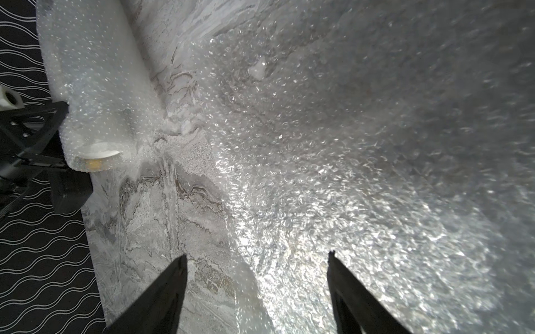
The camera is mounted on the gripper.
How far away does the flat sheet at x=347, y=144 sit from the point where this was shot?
Approx. 0.143 meters.

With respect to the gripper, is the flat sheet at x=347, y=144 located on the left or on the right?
Right.

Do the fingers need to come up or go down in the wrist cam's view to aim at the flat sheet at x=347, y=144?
Up.

